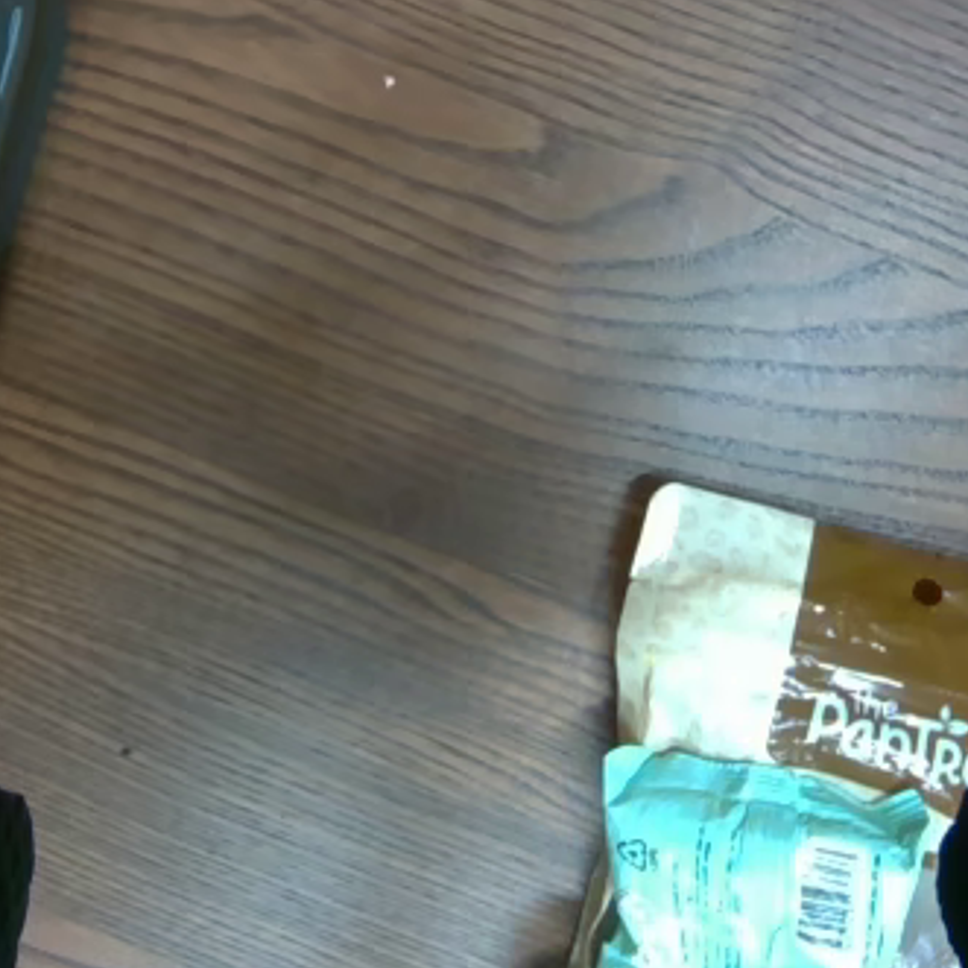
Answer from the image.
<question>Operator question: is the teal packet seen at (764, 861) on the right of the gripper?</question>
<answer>yep</answer>
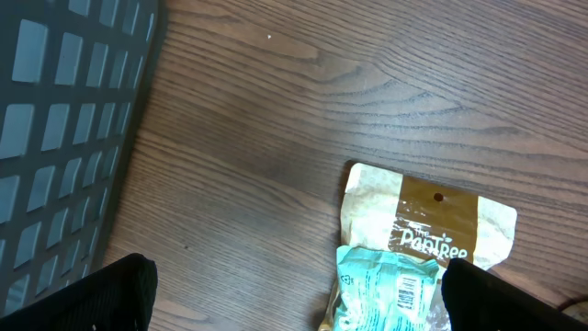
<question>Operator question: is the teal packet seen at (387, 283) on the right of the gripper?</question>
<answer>yep</answer>
